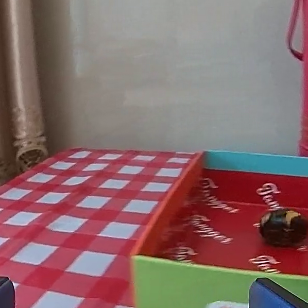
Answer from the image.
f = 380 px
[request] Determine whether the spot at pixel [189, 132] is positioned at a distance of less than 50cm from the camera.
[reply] No.
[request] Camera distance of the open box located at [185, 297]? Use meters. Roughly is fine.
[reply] 0.18
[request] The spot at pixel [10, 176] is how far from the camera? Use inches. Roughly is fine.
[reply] 25
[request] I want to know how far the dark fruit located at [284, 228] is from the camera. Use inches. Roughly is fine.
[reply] 11
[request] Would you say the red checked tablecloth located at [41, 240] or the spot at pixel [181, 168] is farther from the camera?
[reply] spot at pixel [181, 168]
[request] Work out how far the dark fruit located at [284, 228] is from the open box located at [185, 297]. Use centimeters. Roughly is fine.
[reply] 13
